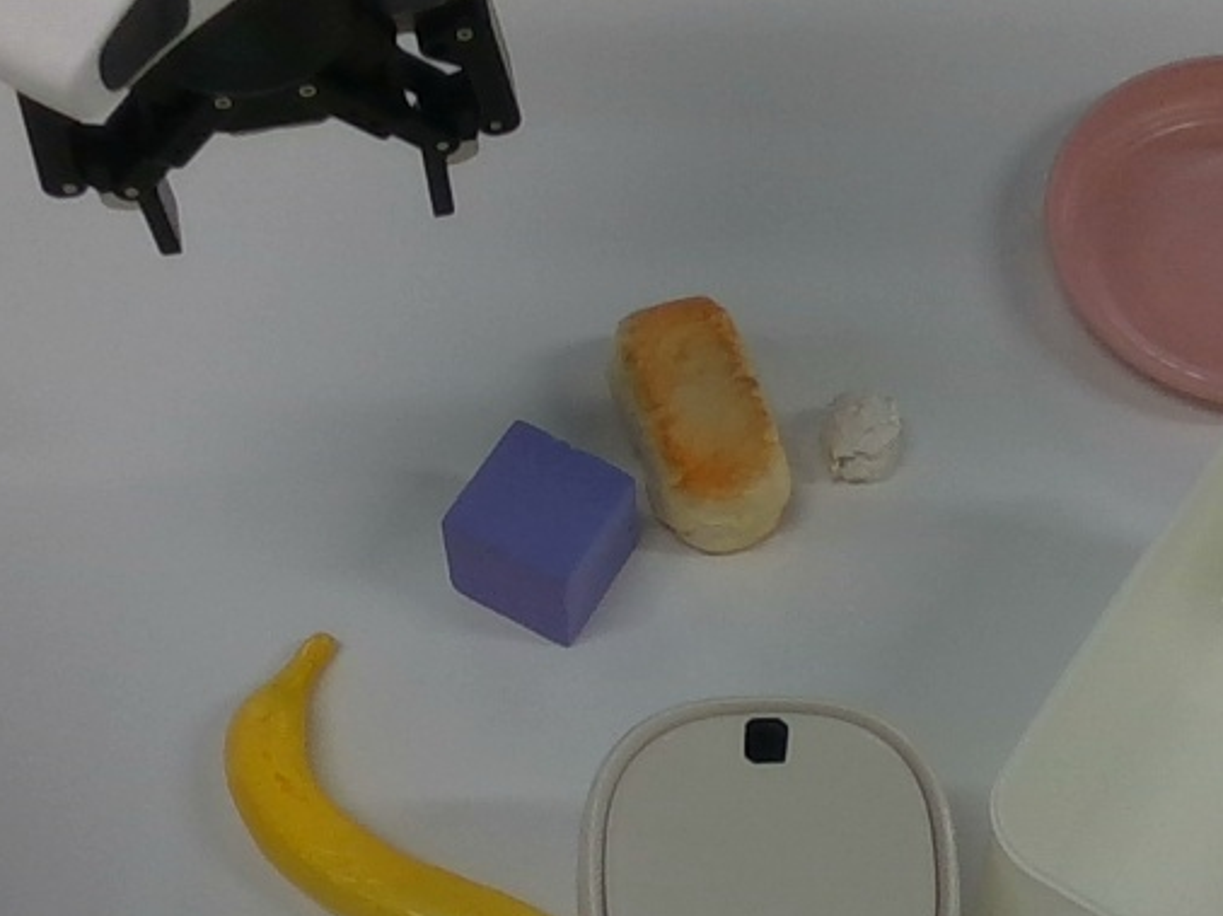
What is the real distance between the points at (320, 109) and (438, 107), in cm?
5.0
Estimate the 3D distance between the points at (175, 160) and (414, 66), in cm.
8.2
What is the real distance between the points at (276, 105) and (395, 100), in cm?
3.7
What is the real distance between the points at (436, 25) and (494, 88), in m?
0.03
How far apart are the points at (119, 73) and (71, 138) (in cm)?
12.6
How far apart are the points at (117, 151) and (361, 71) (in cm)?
8.9
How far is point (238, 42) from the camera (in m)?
0.59
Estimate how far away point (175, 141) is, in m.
0.66
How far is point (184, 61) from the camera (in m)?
0.60
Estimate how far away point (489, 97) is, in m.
0.68
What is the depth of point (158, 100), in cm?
65.2
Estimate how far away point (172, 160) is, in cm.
67.1
